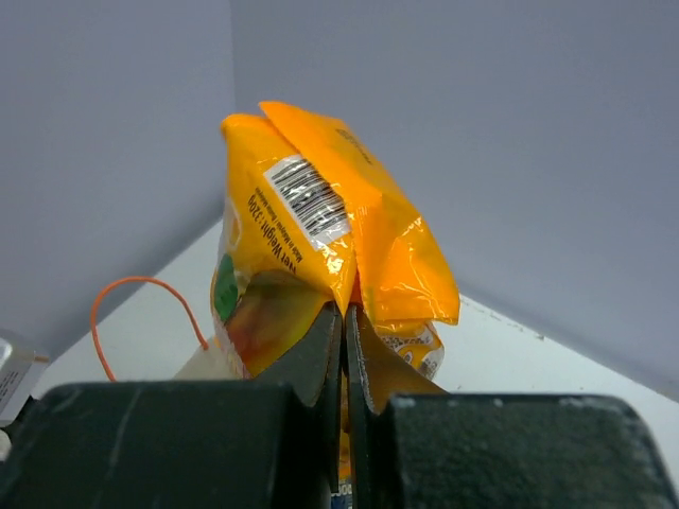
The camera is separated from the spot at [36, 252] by 564 mm.
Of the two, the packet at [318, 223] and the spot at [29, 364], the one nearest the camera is the packet at [318, 223].
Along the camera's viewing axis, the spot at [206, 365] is 387 mm out.
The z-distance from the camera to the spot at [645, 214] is 566 mm.
